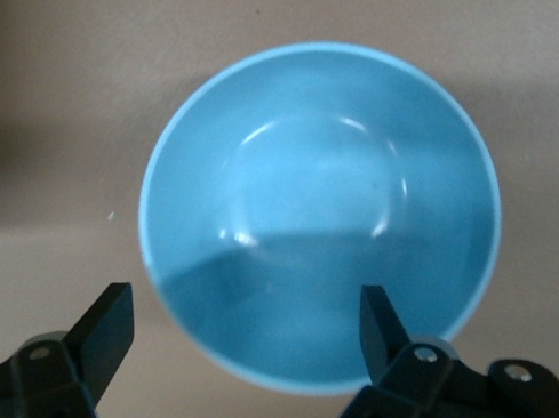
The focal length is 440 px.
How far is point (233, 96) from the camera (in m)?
0.181
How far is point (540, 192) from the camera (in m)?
0.216
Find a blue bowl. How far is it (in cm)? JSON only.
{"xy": [321, 212], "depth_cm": 20.9}
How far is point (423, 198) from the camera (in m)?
0.198
